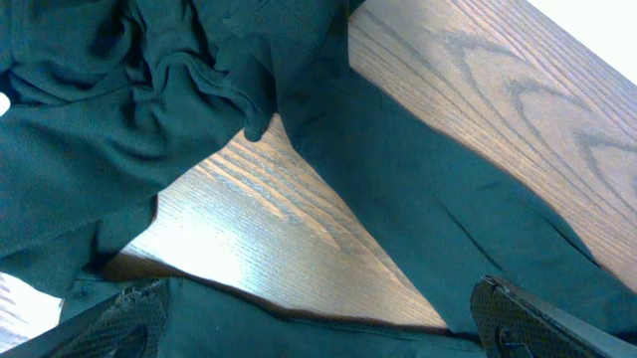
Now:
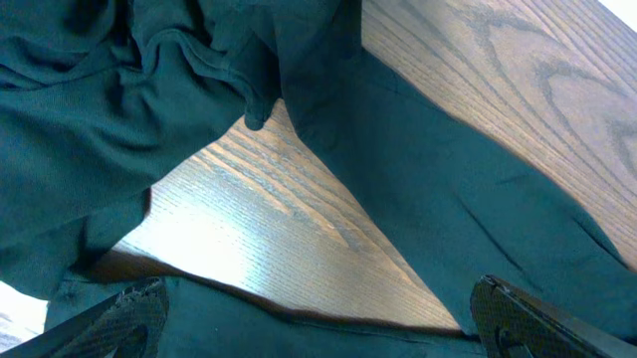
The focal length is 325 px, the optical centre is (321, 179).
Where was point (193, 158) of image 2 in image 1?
[197, 168]
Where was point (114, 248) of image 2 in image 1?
[123, 251]
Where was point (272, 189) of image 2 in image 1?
[269, 196]
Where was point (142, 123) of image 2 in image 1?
[152, 136]
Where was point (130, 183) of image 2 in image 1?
[140, 190]
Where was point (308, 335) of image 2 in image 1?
[303, 334]
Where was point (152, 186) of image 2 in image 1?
[159, 193]
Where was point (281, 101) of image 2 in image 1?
[277, 116]
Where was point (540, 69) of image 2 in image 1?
[511, 86]
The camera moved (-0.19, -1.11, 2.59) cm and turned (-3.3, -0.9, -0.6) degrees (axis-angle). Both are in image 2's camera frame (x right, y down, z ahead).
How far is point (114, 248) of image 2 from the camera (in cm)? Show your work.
Match in image 1: (123, 251)
Lens distortion: small
Without the rotation = (123, 251) rotated by (3.3, 0.9, 0.6) degrees = (131, 229)
Disparity in y = 229 - 248 = -19 px
Pixels from centre = 229 - 179 = 50 px
Depth = (focal length · move down - pixels from centre · move ahead) / disparity = (325 · (-1.11) - 50 · 2.59) / (-19) = (-360.75 - 129.5) / (-19) = -490.25 / (-19) = 25.8 cm
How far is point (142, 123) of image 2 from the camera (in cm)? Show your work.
Match in image 1: (152, 136)
Lens distortion: small
Without the rotation = (152, 136) rotated by (3.3, 0.9, 0.6) degrees = (157, 115)
Disparity in x = 157 - 142 = 15 px
Pixels from centre = 157 - 321 = -164 px
Depth = (focal length · move right - pixels from centre · move ahead) / disparity = (325 · (-0.19) - (-164) · 2.59) / 15 = (-61.75 - (-424.76)) / 15 = 363.01 / 15 = 24.2 cm
